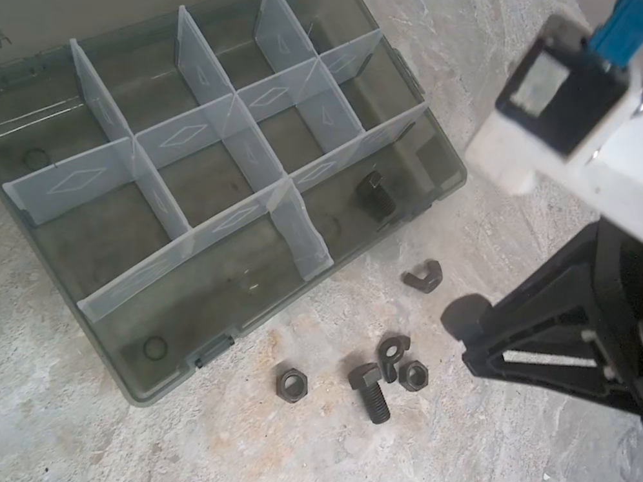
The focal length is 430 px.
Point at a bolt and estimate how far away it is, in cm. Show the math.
Position in the image: (363, 378)
Edge pixels: (360, 364), (380, 422)
Size in the image = √((380 - 360)² + (422 - 364)²) = 61 px
Actual size ≈ 4.4 cm
Depth = focal length · actual size / size in the image = 430 · 4.4 / 61 = 31.0 cm
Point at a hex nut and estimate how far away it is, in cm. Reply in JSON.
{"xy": [290, 383], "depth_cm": 31.7}
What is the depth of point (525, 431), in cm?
38.3
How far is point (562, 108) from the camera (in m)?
0.15
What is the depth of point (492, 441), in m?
0.37
